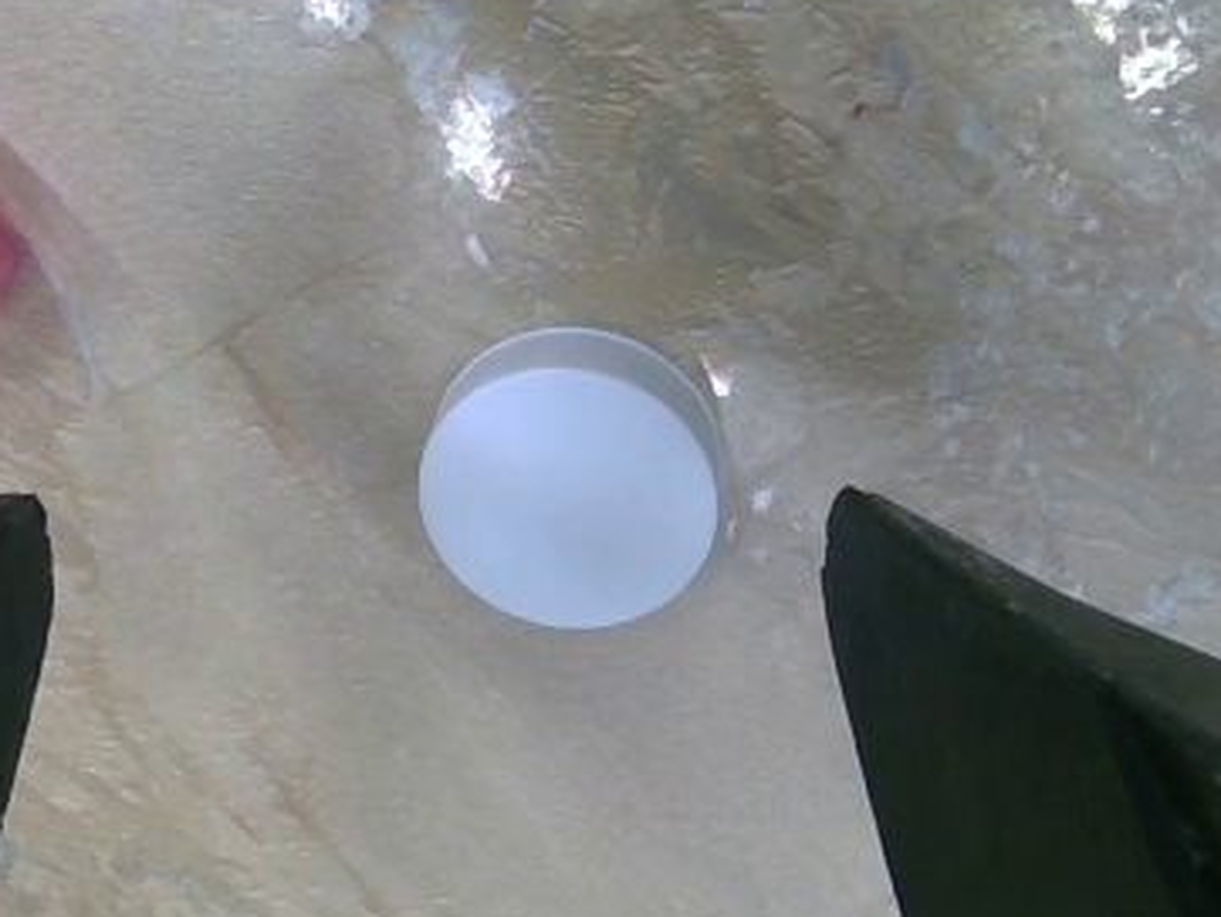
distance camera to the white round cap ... 168 mm
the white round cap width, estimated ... 39 mm
